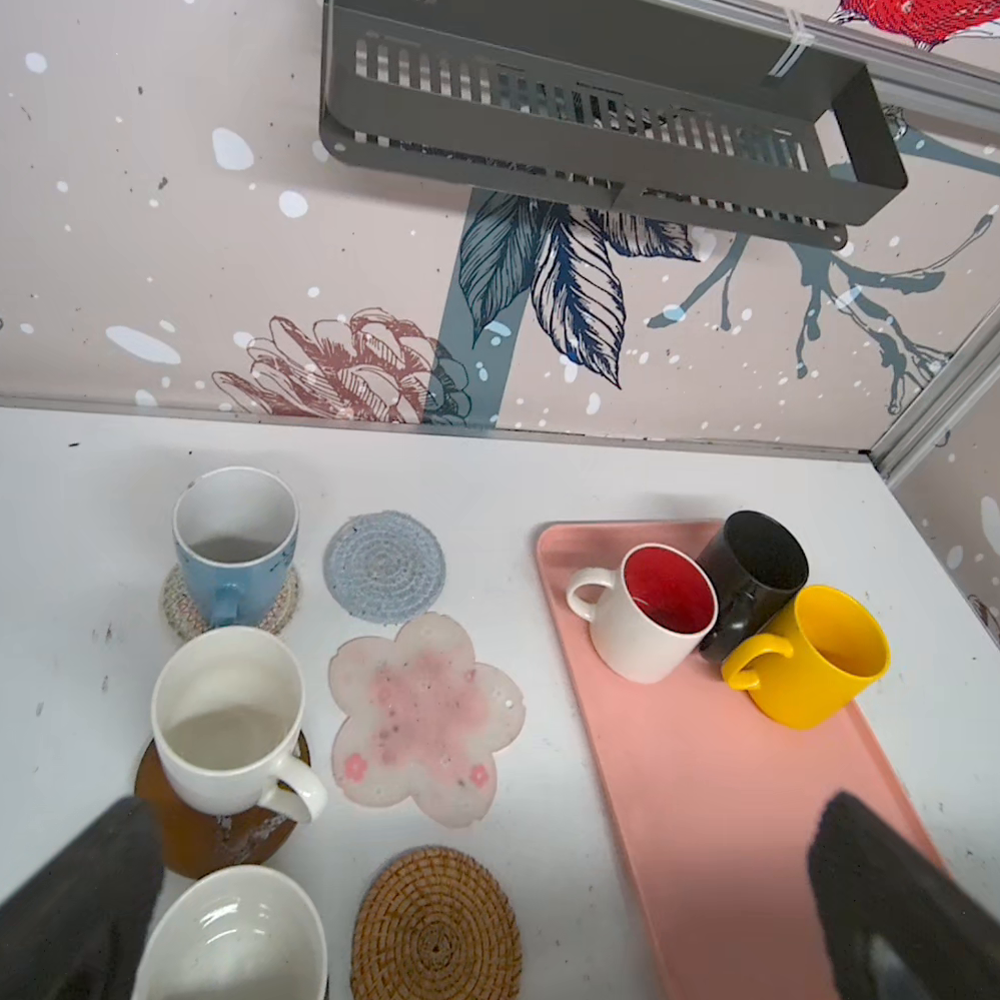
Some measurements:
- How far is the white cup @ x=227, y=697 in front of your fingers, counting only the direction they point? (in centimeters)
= 25.9
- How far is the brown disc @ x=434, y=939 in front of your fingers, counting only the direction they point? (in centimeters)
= 18.5
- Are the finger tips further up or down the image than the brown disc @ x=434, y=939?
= Up.
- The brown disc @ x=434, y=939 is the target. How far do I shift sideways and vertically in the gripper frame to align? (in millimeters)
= left 26, then down 363
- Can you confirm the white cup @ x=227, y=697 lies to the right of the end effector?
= No.
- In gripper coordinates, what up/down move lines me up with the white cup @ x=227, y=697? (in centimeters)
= down 24.5
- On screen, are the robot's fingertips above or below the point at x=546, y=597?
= Below.
